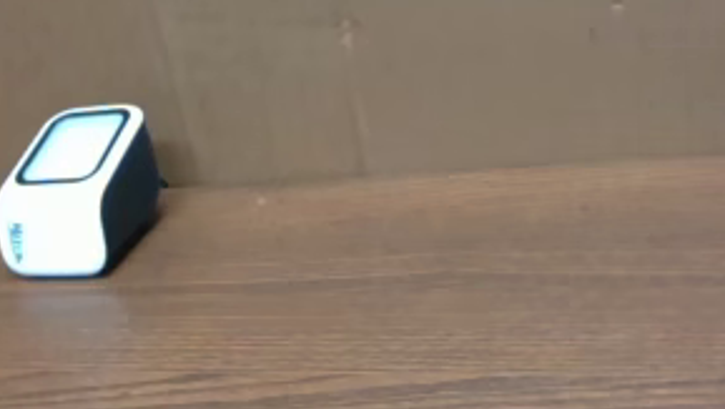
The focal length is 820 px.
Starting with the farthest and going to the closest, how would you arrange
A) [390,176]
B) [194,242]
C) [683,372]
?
[390,176], [194,242], [683,372]

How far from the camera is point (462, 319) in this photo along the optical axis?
0.456m

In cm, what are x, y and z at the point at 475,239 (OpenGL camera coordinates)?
(7.3, -2.3, -53.9)

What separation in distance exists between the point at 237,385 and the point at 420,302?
0.386 feet

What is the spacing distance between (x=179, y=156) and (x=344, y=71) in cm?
16.9

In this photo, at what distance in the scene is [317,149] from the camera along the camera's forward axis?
66.4cm

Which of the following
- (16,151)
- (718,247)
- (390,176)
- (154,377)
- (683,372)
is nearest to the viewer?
(683,372)

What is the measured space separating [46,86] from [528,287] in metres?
0.452

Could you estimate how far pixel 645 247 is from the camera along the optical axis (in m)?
0.497

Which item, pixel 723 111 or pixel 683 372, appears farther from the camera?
pixel 723 111

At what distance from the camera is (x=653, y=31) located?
57.2 cm

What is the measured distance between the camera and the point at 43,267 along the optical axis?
572 mm

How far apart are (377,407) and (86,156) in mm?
310

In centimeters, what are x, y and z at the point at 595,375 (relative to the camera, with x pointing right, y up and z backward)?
(11.2, -8.2, -39.7)

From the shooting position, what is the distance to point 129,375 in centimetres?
45.5

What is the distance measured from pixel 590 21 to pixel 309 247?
25.1 cm

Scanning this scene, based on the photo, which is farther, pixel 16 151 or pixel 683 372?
pixel 16 151

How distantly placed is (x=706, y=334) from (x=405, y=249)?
196mm

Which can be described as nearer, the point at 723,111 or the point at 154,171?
the point at 723,111

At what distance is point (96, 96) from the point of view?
68.6 cm

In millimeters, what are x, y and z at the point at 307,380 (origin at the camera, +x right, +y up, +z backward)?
(-30, -93, -428)

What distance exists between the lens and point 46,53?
0.678m

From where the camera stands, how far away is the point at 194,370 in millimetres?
450
